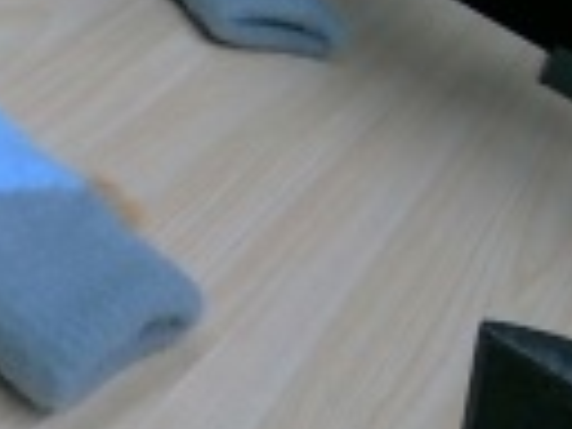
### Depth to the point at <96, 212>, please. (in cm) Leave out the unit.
22.3

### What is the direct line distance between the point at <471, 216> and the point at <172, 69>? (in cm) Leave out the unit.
10.6

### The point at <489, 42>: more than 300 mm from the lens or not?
Yes

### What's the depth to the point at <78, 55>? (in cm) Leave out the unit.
30.2

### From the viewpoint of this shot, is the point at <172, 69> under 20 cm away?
No

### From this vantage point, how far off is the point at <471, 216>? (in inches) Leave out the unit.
13.1

